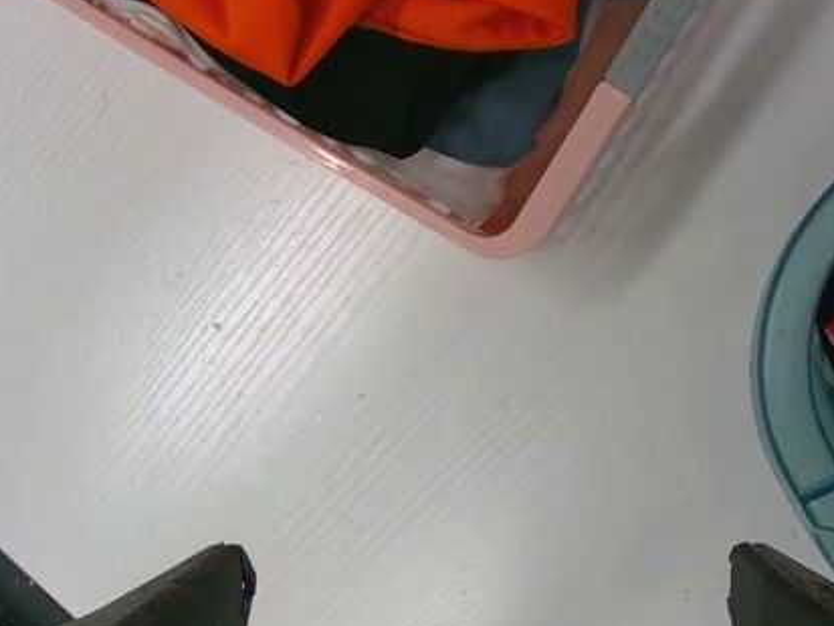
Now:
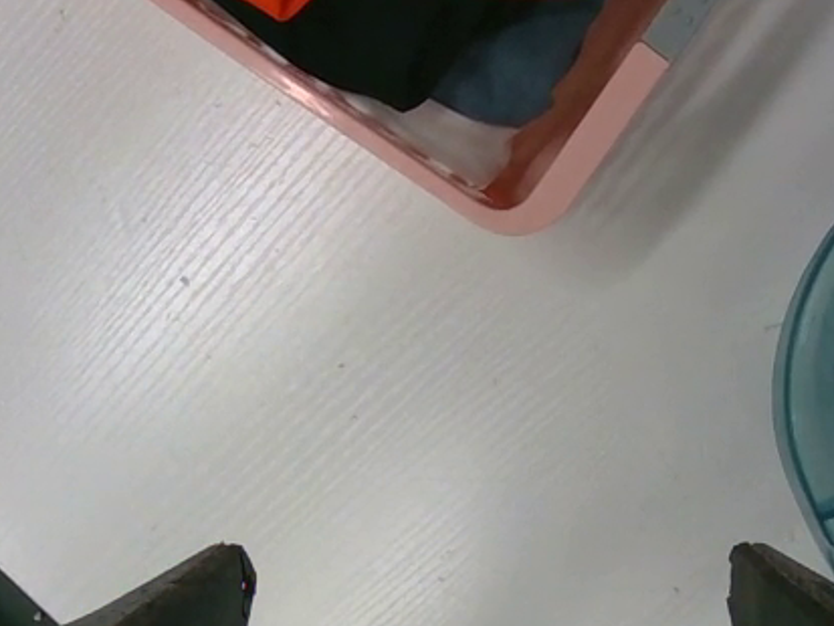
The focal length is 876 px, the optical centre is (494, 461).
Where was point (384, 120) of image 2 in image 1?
[385, 167]
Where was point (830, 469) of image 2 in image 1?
[810, 456]
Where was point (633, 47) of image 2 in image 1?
[597, 86]
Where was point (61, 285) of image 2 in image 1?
[108, 337]
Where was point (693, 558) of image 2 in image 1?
[700, 561]
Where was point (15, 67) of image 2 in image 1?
[64, 147]
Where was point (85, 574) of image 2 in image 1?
hidden
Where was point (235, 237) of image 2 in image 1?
[261, 284]
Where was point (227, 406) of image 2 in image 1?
[259, 439]
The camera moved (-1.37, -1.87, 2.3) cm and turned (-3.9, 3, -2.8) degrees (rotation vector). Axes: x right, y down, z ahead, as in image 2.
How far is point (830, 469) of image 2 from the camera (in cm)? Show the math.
Match in image 1: (810, 456)
Lens distortion: small
Corrected for the turn = (810, 456) rotated by (3.9, -3, 2.8) degrees = (761, 411)
Parallax in x = 761 - 830 = -69 px
Pixels from centre = 761 - 494 = 267 px
Depth = (focal length · move right - pixels from centre · move ahead) / parallax = (876 · (-1.37) - 267 · 2.3) / (-69) = (-1200.12 - 614.1) / (-69) = -1814.22 / (-69) = 26.3 cm
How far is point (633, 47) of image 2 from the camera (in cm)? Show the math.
Match in image 1: (597, 86)
Lens distortion: small
Corrected for the turn = (597, 86) rotated by (3.9, -3, 2.8) degrees = (573, 20)
Parallax in x = 573 - 633 = -60 px
Pixels from centre = 573 - 494 = 79 px
Depth = (focal length · move right - pixels from centre · move ahead) / parallax = (876 · (-1.37) - 79 · 2.3) / (-60) = (-1200.12 - 181.7) / (-60) = -1381.82 / (-60) = 23.0 cm
